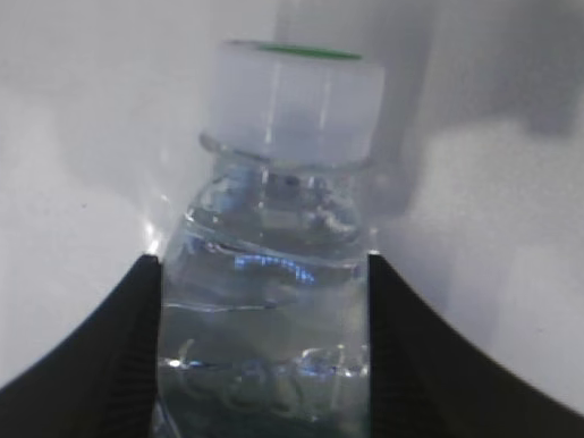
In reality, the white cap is 4.0 centimeters wide.
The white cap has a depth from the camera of 13.2 centimeters.
